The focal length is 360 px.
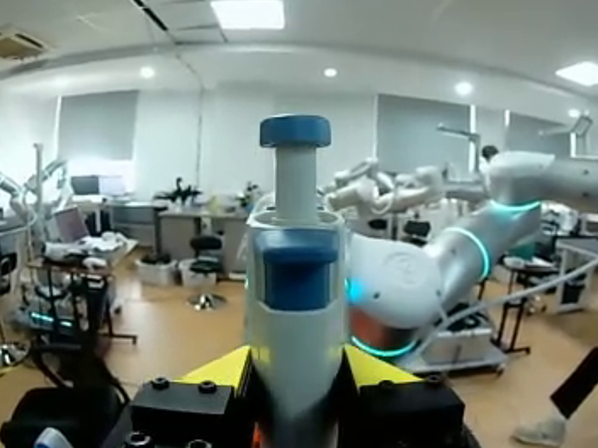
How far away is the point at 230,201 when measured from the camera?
4421 millimetres

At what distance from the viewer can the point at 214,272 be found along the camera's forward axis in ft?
11.040

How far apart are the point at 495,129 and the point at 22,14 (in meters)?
6.581

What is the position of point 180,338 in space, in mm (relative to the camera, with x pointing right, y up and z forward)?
(-871, -855, 2486)

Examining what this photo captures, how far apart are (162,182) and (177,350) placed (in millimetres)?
3467

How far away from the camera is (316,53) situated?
3.529m

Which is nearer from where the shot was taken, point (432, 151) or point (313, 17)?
point (313, 17)

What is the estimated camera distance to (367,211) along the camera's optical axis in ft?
5.881

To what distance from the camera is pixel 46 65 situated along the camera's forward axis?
3.254 metres

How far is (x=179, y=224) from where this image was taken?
3920mm

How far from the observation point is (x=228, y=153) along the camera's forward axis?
5119mm

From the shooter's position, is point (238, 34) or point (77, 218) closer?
point (77, 218)

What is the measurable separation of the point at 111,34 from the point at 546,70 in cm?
479.8

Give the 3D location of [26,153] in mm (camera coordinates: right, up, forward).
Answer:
(-4404, 1110, 4532)

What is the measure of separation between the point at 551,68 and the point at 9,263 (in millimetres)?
5289

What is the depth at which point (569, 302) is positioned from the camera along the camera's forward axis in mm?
3089

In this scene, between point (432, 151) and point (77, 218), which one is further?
point (432, 151)

